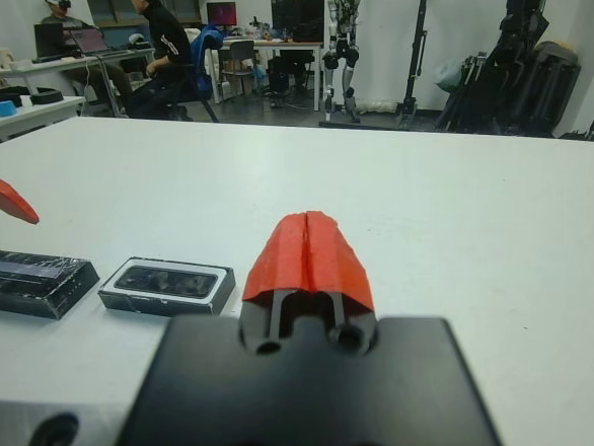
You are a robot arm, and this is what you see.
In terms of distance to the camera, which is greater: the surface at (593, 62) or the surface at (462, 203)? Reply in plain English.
That's the surface at (593, 62).
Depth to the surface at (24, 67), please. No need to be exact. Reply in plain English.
Maybe 7 ft.
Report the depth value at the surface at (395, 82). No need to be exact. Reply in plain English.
Approximately 11 ft.
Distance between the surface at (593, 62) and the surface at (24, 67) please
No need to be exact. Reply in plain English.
They're about 14 ft apart.
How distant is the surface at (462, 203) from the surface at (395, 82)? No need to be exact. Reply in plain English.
approx 11 ft
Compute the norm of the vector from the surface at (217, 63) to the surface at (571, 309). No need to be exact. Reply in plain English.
It comes to 13 ft.
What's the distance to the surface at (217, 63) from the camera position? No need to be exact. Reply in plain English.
About 12 ft.
